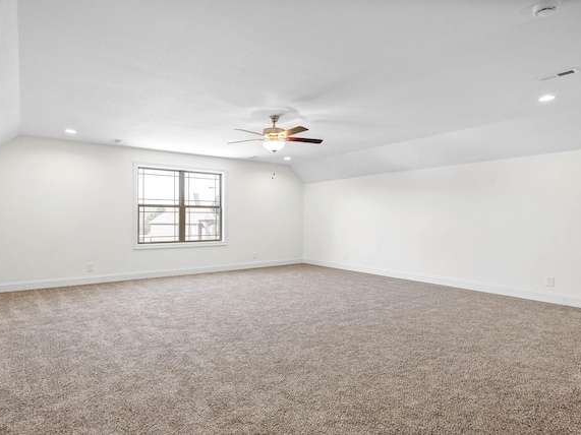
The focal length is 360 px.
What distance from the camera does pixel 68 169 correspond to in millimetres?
5890

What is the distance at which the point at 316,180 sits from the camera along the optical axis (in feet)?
28.9

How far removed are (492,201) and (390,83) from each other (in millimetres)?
3374

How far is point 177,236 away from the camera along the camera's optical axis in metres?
7.23

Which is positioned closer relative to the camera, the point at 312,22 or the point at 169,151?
the point at 312,22

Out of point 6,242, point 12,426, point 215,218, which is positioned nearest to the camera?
point 12,426

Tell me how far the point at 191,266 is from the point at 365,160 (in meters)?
4.10

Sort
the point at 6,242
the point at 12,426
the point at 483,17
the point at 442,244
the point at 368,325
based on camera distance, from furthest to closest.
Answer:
the point at 442,244 → the point at 6,242 → the point at 368,325 → the point at 483,17 → the point at 12,426

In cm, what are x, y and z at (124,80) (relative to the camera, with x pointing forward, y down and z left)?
(333, -129, 156)

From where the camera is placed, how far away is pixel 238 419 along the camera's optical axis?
6.77 ft

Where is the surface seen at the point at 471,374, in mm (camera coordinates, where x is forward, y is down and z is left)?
(2730, 1171, -1346)

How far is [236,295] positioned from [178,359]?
95.8 inches

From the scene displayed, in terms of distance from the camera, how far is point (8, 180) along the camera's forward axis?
536 cm

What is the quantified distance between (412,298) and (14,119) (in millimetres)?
5829

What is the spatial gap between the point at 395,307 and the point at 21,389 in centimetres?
397

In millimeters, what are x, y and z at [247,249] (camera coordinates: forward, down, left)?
(8111, 726, 972)

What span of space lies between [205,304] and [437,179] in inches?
180

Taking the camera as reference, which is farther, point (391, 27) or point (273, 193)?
point (273, 193)

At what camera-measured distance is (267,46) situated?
267 cm

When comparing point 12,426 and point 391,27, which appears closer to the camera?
point 12,426

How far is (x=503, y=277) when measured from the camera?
566cm

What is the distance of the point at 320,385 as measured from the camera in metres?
2.50

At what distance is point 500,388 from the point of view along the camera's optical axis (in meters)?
2.52
